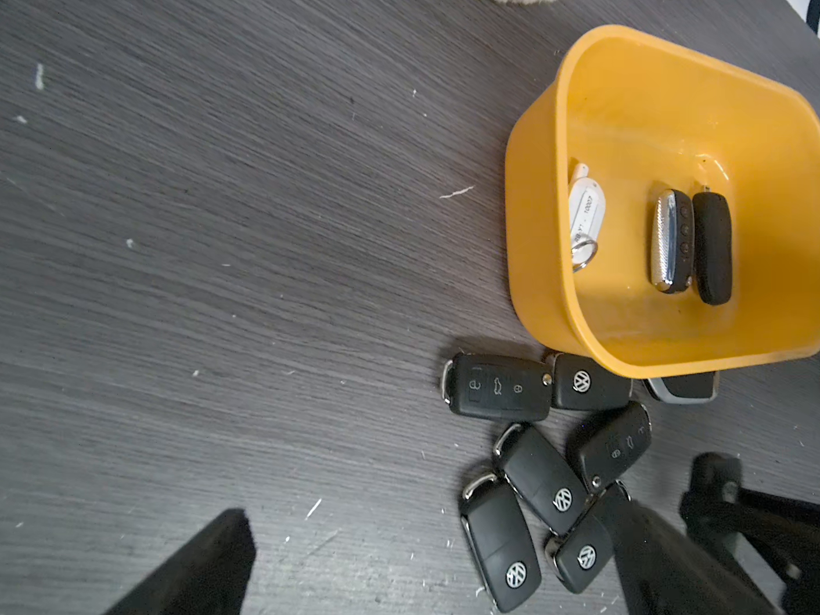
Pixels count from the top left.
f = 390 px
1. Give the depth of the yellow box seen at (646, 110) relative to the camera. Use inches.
The camera is 10.4 in from the yellow box seen at (646, 110).
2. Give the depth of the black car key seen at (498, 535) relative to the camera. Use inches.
The camera is 8.3 in from the black car key seen at (498, 535).
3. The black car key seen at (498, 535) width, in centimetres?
3.4 cm
